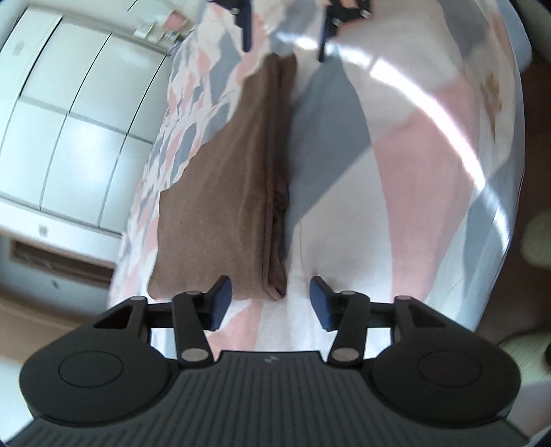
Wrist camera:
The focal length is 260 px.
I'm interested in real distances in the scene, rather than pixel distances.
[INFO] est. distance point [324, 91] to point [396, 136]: 86mm
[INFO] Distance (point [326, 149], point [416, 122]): 68mm
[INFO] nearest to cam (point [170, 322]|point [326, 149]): point [170, 322]
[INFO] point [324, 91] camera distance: 190mm
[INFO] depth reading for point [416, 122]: 123mm
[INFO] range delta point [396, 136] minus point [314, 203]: -39mm
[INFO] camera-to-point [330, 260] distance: 150mm
